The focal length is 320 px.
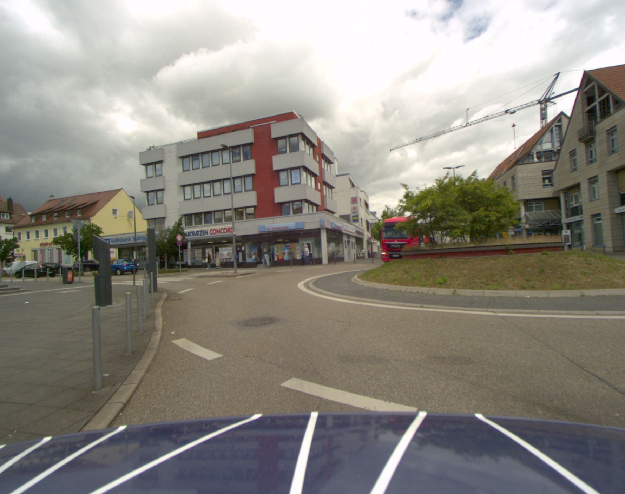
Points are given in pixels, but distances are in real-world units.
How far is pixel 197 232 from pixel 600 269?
3344cm

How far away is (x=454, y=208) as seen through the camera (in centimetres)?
1412

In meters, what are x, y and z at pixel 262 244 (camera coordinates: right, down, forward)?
(-5.67, -0.26, 36.26)

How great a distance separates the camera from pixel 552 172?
39081 mm

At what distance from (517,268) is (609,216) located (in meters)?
24.7

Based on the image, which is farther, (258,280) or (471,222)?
(258,280)

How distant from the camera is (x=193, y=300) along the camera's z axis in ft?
38.0

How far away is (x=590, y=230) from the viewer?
96.9 feet

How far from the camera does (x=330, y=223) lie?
31.9 metres

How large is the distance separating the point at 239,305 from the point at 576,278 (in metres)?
10.2

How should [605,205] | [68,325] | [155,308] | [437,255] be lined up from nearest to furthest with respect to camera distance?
[68,325] → [155,308] → [437,255] → [605,205]

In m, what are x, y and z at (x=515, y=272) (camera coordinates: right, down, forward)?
(6.59, 0.83, 10.30)

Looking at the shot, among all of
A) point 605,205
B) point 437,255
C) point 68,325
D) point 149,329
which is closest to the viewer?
point 149,329

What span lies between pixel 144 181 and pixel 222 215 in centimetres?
1159

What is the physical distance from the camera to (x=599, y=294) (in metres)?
8.23

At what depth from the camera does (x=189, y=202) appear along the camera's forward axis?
39302 mm

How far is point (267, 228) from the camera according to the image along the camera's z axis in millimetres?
32447

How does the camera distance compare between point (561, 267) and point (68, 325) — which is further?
point (561, 267)

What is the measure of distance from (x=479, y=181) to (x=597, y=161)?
65.7ft

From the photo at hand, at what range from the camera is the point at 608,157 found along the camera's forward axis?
26.6 metres

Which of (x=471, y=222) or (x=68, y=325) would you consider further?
(x=471, y=222)

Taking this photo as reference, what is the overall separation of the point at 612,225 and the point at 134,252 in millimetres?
50361

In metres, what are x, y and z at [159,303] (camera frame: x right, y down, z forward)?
(-5.24, 1.92, 10.98)
